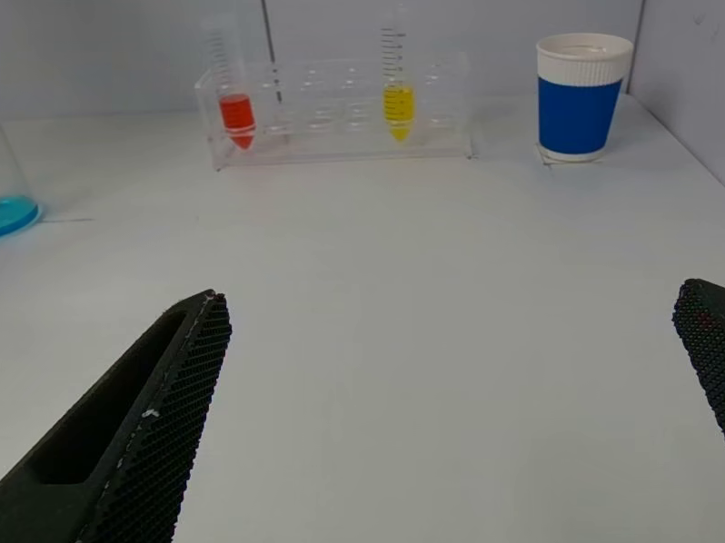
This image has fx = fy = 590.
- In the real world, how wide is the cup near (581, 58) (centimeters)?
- approximately 6.4 cm
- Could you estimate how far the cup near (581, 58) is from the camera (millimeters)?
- approximately 458 mm
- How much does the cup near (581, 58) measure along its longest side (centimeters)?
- approximately 11.0 cm
